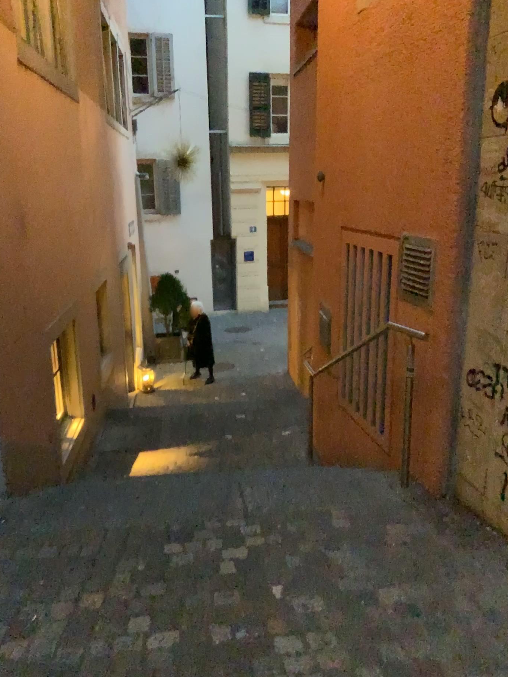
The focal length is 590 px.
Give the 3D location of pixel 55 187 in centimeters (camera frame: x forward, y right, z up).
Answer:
(442, -149, 114)

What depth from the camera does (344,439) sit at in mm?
4429

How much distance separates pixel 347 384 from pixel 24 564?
250cm

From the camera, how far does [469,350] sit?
2.88 m

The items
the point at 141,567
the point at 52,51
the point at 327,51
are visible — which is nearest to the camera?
the point at 141,567

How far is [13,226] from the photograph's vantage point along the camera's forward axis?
3353mm

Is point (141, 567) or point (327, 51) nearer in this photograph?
point (141, 567)

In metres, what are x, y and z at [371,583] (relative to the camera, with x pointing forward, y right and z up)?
(2.33, 0.46, -0.96)

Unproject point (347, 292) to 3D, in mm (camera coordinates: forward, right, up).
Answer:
(4192, 660, 326)

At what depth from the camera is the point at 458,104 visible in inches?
103

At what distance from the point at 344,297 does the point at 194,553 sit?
225 cm

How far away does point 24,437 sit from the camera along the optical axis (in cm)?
332

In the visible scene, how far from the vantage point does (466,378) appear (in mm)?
2911

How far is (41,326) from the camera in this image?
3.86m

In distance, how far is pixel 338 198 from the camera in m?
4.28

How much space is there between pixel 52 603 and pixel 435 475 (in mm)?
1933

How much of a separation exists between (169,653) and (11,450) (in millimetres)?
1669

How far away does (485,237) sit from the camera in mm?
2667

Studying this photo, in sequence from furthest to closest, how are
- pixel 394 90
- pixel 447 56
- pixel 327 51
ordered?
pixel 327 51 > pixel 394 90 > pixel 447 56

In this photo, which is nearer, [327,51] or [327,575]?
[327,575]

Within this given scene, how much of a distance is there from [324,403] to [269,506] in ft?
5.44

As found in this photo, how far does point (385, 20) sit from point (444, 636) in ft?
9.97
